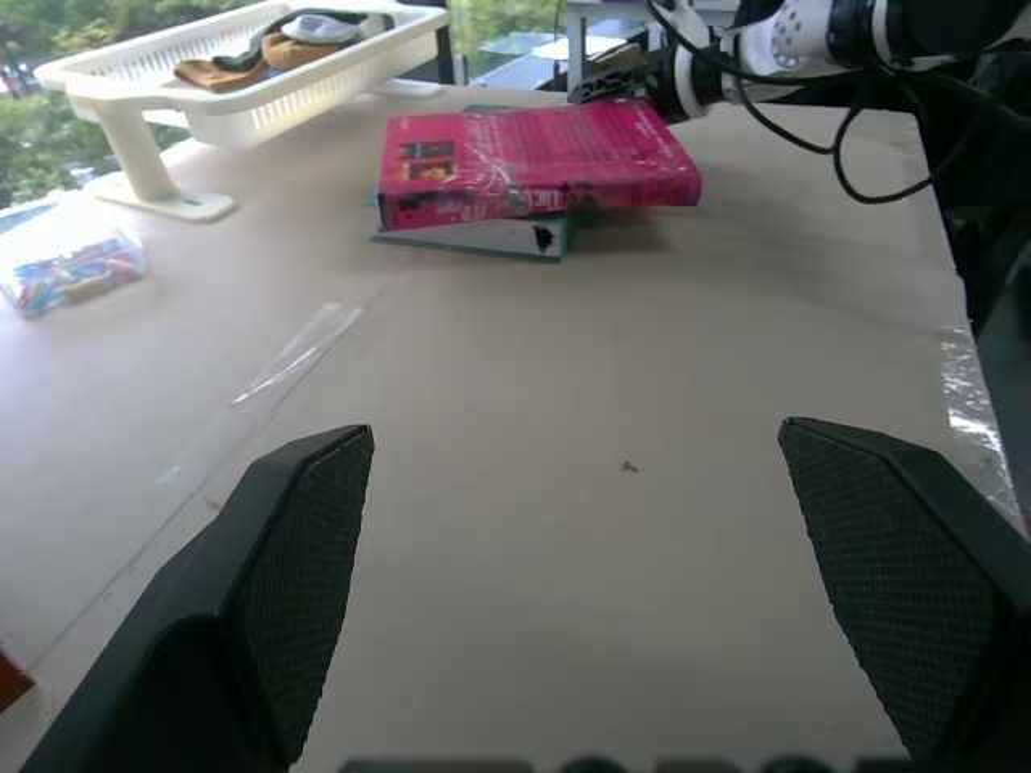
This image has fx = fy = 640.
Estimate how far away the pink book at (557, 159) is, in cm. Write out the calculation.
True size ≈ 21.1 cm
Endpoints: (380, 175), (682, 149)
Size in pixels = √((682 - 380)² + (175 - 149)²) = 303 px
Distance = focal length · true size / size in pixels = 640 · 21.1 / 303 = 44.6 cm
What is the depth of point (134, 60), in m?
0.609
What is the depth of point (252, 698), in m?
0.064
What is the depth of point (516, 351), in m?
0.384
